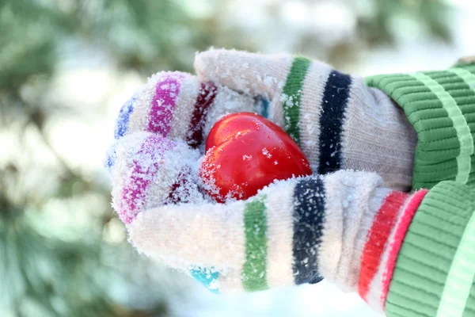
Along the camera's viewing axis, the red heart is 46 cm out.
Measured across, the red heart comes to 6 cm.
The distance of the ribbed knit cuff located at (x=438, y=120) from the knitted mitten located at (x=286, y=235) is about 15 cm.
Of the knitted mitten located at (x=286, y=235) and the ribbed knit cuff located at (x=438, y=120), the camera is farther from the ribbed knit cuff.
